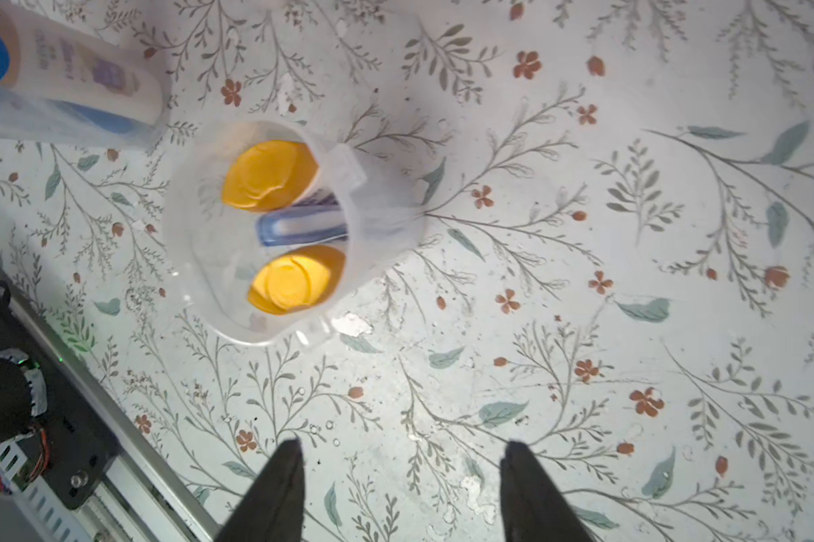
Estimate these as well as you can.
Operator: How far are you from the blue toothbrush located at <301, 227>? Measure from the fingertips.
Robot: Roughly 11 cm.
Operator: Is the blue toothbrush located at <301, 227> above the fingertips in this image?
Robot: Yes.
